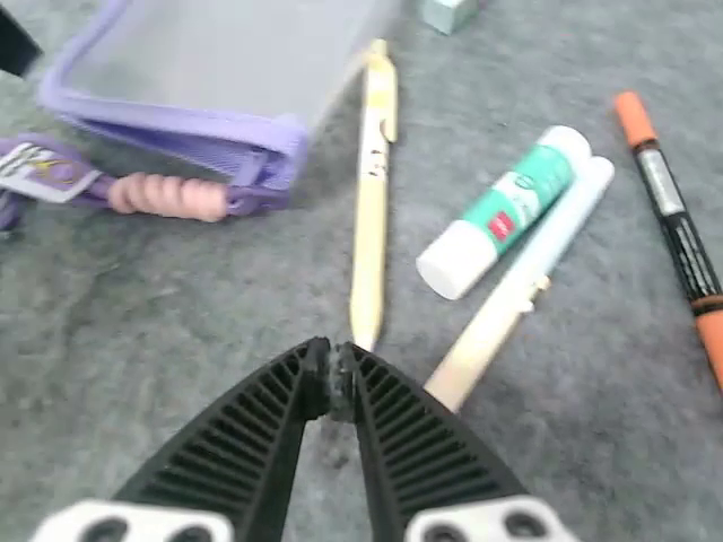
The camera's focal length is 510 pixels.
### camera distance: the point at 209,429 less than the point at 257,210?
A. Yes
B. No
A.

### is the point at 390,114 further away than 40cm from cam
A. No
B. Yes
A.

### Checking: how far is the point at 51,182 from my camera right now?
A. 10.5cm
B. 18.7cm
B.

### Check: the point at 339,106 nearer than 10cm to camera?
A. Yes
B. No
B.

